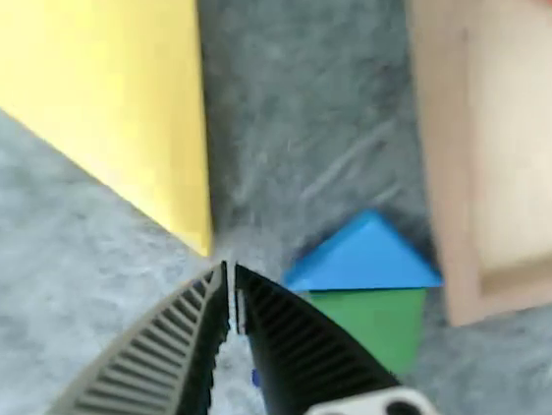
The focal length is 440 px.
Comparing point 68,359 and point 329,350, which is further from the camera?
point 68,359

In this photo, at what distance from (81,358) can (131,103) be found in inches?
3.65

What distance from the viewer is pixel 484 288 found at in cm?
13.0

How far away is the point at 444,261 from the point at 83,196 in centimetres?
9.9

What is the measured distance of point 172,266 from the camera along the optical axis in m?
0.129

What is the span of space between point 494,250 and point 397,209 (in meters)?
0.033

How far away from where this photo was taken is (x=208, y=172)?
0.113 meters

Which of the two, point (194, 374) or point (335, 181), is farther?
point (335, 181)

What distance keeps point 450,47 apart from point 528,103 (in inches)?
1.01

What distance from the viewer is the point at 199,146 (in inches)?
4.26

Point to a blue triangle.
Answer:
(364, 262)

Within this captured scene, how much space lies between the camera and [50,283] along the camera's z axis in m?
0.131

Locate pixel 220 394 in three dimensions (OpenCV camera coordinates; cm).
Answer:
(-2.0, 6.8, 16.1)

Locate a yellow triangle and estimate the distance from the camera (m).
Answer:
(113,89), 0.101 m

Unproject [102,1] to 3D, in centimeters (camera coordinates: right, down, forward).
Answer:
(-3.5, -4.1, 9.1)

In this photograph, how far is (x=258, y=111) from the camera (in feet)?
0.346

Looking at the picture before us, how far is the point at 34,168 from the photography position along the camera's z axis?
11.1 cm

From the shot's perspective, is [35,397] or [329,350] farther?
[35,397]

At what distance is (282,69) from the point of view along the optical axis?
0.100 meters
